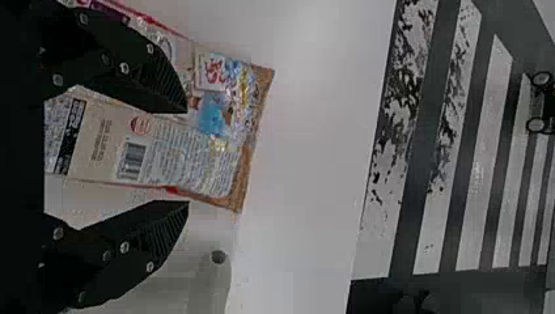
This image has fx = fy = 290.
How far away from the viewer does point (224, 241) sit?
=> About 1.1 feet.
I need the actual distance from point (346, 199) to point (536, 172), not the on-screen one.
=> ~15.4 feet
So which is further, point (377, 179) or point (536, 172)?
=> I think point (536, 172).
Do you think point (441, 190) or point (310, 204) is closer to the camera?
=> It looks like point (310, 204) is nearer.
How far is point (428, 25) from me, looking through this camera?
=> It's roughly 6.5 feet from the lens.
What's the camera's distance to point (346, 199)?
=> Looks like 1.5 feet.
